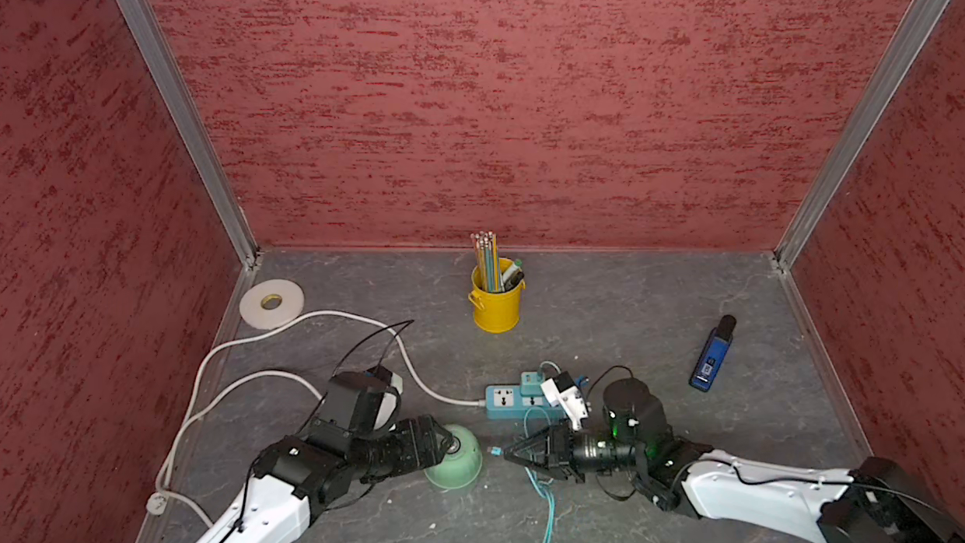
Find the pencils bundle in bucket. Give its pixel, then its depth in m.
(488, 282), 1.042 m
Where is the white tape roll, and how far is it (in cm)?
(263, 310), 112.5 cm
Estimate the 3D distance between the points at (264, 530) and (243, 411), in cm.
52.9
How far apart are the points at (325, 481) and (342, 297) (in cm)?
63.1
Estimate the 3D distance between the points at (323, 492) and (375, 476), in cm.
13.3
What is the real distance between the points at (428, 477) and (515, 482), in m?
0.149
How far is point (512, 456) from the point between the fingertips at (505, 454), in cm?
1.5
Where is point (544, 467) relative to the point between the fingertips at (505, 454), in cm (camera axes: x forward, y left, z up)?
-4.8, -5.2, -0.5
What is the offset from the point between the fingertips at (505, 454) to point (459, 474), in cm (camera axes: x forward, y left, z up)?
1.9, 6.5, -3.4
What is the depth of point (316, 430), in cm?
62.8
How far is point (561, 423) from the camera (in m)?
0.739
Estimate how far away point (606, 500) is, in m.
0.890
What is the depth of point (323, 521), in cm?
86.8
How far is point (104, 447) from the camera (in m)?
0.815
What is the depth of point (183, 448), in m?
0.986
